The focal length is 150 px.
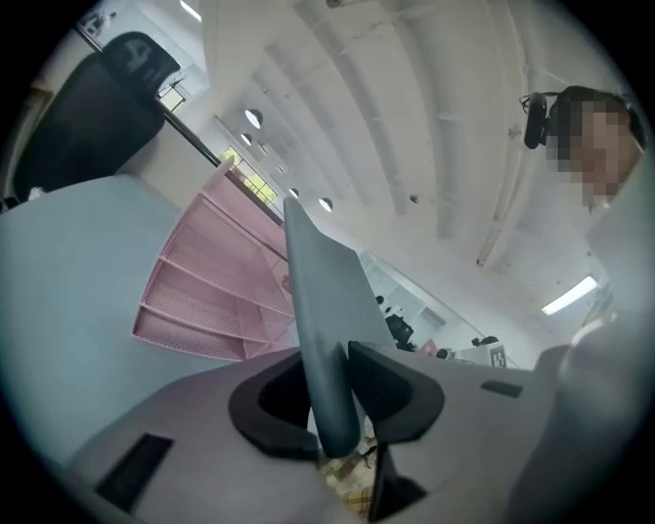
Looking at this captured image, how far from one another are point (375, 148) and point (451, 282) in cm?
359.9

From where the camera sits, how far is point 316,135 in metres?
3.54

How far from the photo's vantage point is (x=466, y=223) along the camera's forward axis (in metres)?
2.60

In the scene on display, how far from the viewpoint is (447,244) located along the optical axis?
3.44 m

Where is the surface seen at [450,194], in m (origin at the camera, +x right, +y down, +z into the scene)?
(2.367, -1.370, 2.429)

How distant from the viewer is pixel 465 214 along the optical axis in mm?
2459

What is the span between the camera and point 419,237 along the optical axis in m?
4.09

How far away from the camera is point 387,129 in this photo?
234.3 centimetres

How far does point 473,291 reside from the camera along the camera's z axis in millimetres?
2743

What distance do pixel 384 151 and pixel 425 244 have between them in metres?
2.68

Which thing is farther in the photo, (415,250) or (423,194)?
(415,250)

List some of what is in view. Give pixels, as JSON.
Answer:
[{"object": "notebook", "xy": [324, 318]}, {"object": "organizer", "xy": [220, 288]}]

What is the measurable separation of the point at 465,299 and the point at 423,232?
2076 millimetres

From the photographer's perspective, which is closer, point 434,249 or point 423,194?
point 423,194

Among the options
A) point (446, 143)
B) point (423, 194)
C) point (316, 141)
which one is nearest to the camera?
point (446, 143)

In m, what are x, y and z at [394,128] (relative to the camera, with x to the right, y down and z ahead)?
(1.208, -2.567, 2.221)

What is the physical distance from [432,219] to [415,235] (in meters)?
0.82

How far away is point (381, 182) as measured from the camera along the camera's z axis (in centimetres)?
373.9
